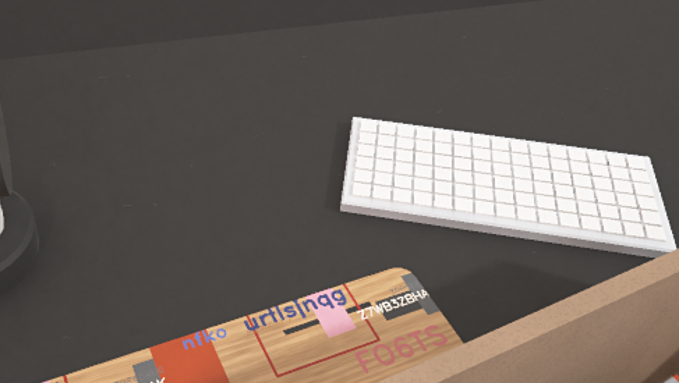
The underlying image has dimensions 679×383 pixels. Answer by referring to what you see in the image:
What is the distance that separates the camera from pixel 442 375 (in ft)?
1.400

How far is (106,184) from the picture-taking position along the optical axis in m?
0.737

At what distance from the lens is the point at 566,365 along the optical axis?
0.510m

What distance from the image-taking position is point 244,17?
2448 mm

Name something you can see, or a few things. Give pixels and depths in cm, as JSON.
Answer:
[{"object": "keyboard", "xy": [506, 187], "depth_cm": 76.9}]

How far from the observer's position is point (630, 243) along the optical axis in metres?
0.737
